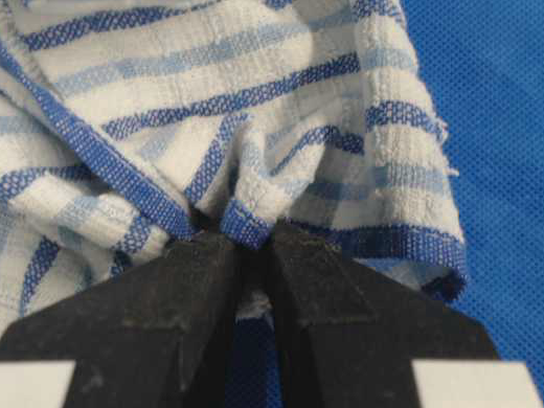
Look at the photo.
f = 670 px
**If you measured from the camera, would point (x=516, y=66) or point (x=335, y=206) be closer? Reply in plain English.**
Point (x=335, y=206) is closest.

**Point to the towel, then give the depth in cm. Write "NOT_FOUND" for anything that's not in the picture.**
(x=185, y=91), 13.2 centimetres

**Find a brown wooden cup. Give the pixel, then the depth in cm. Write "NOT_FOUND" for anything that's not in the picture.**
NOT_FOUND

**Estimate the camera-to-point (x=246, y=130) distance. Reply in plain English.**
The depth is 13.3 centimetres.

